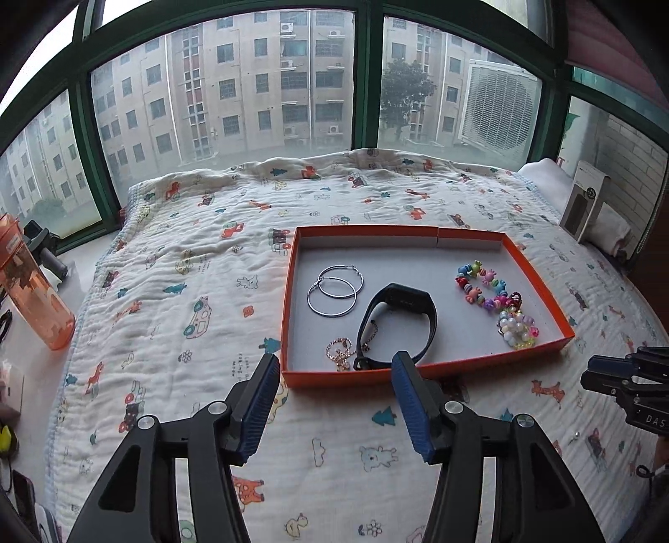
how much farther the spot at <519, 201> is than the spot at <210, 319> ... 23.0 centimeters
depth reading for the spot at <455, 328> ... 23.6 centimeters
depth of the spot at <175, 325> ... 23.3 centimeters
